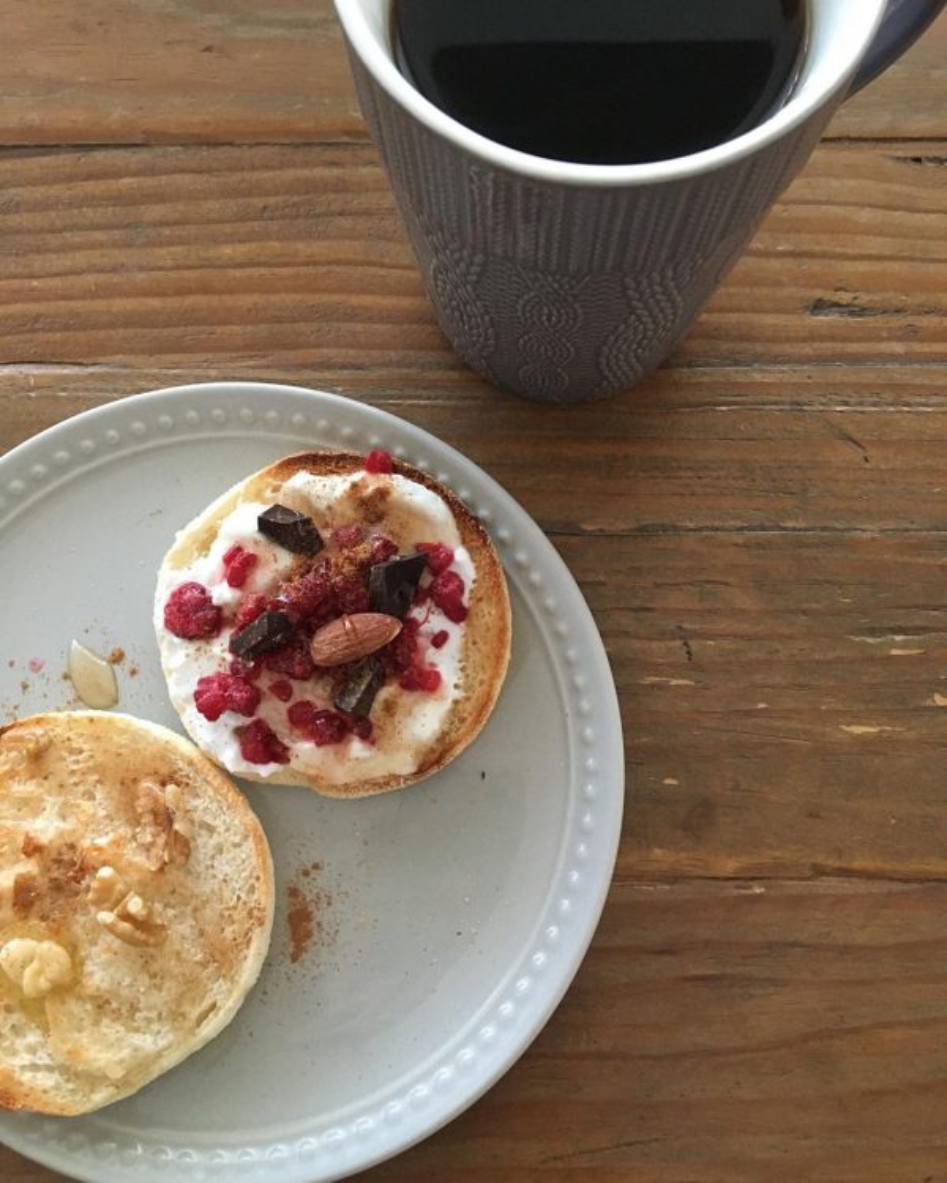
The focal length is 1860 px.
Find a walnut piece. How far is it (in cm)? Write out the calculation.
Pixel: (161, 824)
Edge pixels: (152, 781), (169, 862)
Size in the image = sqrt((169 - 152)**2 + (862 - 781)**2) = 83 px
Physical size ~ 2.1 cm
Depth = focal length * physical size / size in the image = 1860 * 2.1 / 83 = 47.1 cm
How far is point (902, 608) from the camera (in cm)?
51.2
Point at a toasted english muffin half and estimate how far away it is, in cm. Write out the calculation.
Pixel: (316, 597)
Edge pixels: (158, 634), (509, 615)
Size in the image = sqrt((509 - 158)**2 + (634 - 615)**2) = 352 px
Physical size ~ 9.1 cm
Depth = focal length * physical size / size in the image = 1860 * 9.1 / 352 = 48.1 cm
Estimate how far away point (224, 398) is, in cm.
50.0
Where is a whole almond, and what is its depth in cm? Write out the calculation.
Pixel: (352, 638)
Edge pixels: (310, 652), (400, 622)
Size in the image = sqrt((400 - 310)**2 + (652 - 622)**2) = 95 px
Physical size ~ 2.4 cm
Depth = focal length * physical size / size in the image = 1860 * 2.4 / 95 = 47.0 cm
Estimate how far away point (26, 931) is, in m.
0.475
